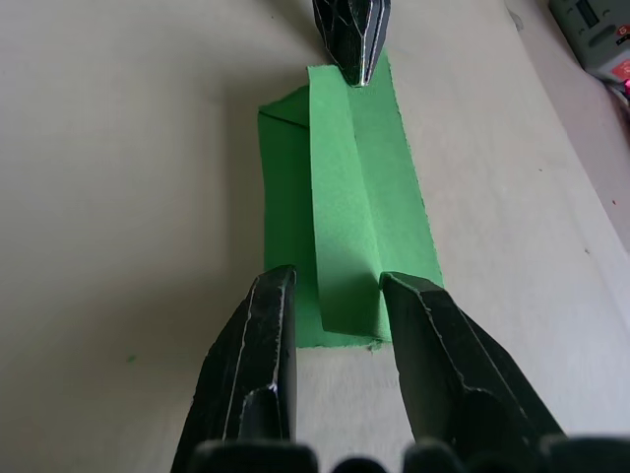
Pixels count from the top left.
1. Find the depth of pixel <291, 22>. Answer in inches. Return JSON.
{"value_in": 6.0}
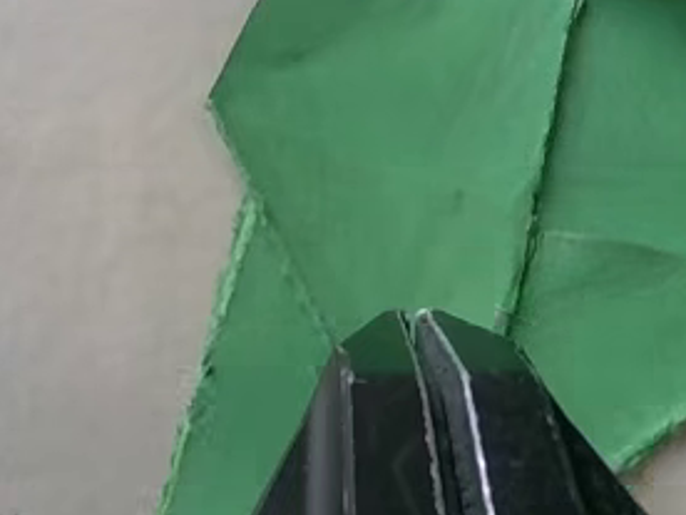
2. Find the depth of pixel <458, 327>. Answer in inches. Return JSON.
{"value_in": 3.7}
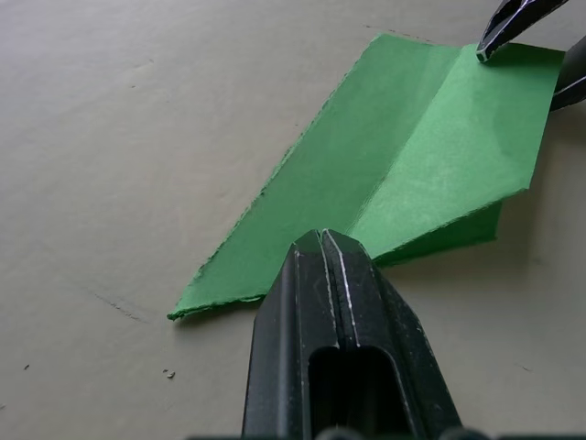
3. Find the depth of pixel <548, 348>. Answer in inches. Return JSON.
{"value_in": 3.8}
